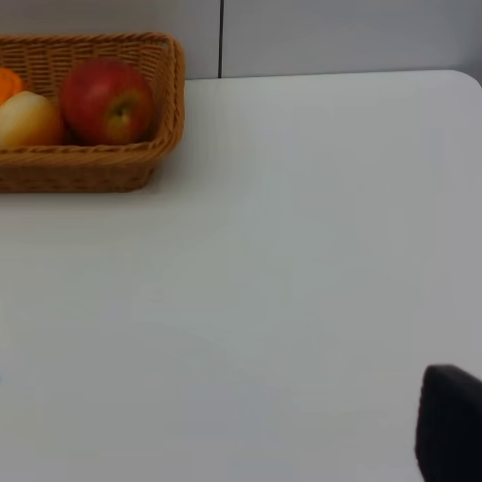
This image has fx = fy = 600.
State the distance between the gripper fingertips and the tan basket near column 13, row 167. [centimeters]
About 42.6 cm from the tan basket.
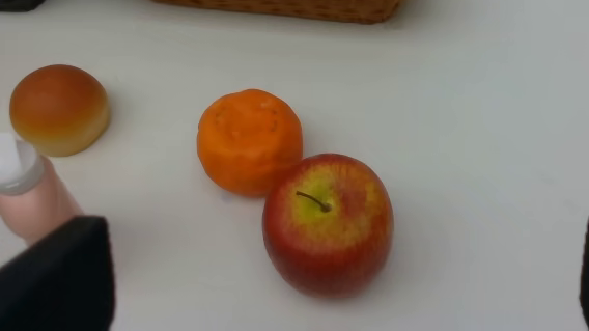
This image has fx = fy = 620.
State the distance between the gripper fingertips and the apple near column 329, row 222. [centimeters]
About 22.9 cm from the apple near column 329, row 222.
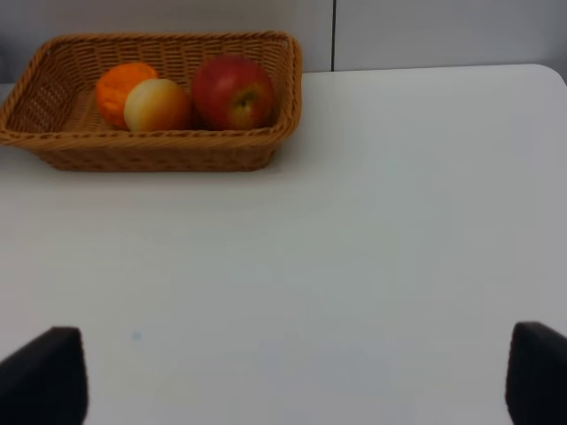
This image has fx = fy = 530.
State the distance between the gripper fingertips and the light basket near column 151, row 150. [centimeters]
About 42.4 cm from the light basket.
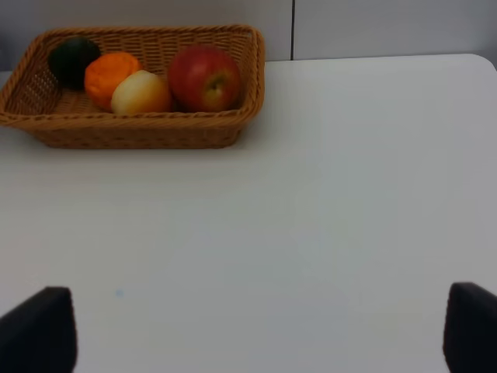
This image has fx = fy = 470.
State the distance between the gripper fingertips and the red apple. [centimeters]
About 43.8 cm from the red apple.
